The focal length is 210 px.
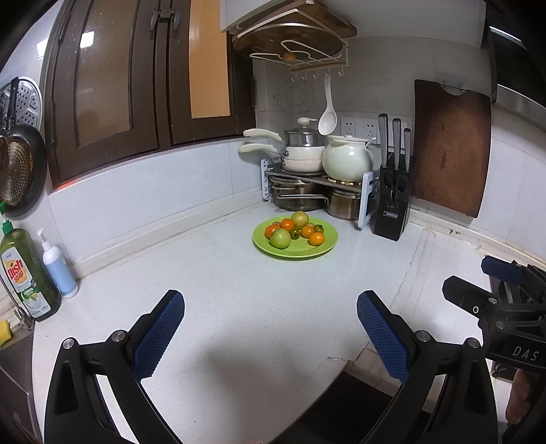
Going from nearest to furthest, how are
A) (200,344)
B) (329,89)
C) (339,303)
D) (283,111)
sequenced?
(200,344) → (339,303) → (329,89) → (283,111)

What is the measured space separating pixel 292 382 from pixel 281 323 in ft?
0.345

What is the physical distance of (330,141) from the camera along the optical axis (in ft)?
1.779

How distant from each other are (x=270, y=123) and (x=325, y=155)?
0.298 m

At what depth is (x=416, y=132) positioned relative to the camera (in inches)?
18.70

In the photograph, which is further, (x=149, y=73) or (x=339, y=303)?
(x=149, y=73)

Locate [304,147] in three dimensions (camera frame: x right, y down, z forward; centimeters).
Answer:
(11.0, -27.8, 64.4)

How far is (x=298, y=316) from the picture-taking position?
326 millimetres

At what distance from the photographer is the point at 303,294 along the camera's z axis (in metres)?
0.373

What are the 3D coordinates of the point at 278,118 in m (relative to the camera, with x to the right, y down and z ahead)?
(0.029, -0.439, 0.726)

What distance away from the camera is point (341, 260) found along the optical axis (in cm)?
45.8

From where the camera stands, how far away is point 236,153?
685mm

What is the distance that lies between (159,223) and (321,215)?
0.516 metres

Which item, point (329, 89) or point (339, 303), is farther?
point (329, 89)

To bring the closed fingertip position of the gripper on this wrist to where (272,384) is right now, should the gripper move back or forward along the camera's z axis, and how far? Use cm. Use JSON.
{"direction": "forward", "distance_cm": 9.0}

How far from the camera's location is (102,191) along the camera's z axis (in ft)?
1.363

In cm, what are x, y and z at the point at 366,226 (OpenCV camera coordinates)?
(29.6, -1.6, 60.0)

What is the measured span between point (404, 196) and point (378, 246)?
14.8 centimetres

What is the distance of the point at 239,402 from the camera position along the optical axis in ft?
0.647

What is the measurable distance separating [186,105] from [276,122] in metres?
0.347

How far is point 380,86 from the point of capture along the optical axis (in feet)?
1.657

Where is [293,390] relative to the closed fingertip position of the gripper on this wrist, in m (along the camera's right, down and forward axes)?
(0.030, 0.168, 0.081)

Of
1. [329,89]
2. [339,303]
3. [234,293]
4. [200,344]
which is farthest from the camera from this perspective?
[329,89]

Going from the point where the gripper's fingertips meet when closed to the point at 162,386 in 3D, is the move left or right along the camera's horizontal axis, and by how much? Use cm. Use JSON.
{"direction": "left", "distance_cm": 15.1}

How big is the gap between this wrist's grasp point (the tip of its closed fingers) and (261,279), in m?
0.293

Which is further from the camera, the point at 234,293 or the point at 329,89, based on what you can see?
the point at 329,89

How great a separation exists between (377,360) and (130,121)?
0.797 meters
